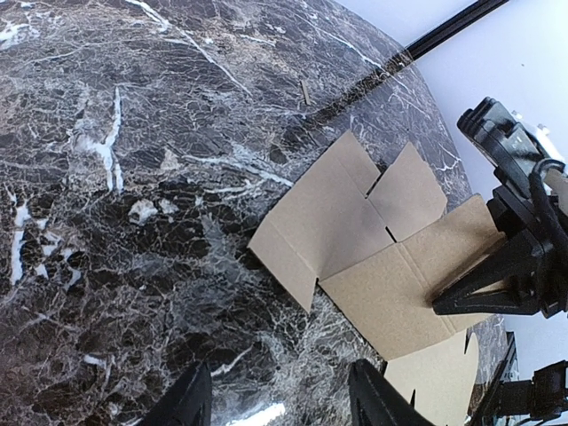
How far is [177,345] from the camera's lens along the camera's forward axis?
14.2cm

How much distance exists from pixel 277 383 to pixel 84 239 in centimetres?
13.8

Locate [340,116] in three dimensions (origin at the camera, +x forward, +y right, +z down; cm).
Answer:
(30.0, 6.6, -10.1)

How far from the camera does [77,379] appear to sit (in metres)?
0.107

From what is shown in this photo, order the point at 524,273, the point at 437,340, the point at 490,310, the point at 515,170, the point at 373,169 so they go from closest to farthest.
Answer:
the point at 515,170 < the point at 524,273 < the point at 490,310 < the point at 437,340 < the point at 373,169

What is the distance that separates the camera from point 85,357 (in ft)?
0.371

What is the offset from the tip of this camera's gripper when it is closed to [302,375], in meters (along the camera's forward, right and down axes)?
(0.087, 0.014, 0.051)

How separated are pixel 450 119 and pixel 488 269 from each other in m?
0.591

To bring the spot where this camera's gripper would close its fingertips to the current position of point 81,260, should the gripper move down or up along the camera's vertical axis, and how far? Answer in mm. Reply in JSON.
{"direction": "up", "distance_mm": 31}

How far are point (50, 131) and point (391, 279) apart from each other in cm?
22.6

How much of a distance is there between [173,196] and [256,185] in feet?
0.199

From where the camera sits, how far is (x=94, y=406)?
106mm

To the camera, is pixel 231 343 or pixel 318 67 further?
pixel 318 67

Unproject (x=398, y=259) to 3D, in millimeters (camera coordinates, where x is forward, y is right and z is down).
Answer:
(180, 76, 28)

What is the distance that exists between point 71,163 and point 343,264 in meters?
0.198

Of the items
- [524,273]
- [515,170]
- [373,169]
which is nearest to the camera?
[515,170]

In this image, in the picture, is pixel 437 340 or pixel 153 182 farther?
pixel 437 340

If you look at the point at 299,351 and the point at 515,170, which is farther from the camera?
the point at 299,351

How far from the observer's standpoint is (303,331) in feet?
0.627

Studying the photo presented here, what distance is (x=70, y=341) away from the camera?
111mm

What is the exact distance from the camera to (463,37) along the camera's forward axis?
0.562 metres

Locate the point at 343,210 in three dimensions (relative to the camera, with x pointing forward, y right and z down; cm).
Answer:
(25.1, 5.6, -0.3)

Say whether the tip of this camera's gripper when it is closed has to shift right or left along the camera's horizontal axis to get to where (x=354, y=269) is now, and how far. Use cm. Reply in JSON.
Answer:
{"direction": "right", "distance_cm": 4.9}

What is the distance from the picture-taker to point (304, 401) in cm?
17.4

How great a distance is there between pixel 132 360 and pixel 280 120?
7.97 inches

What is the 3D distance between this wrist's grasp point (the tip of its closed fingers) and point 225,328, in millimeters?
76

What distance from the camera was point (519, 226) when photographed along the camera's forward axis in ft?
0.487
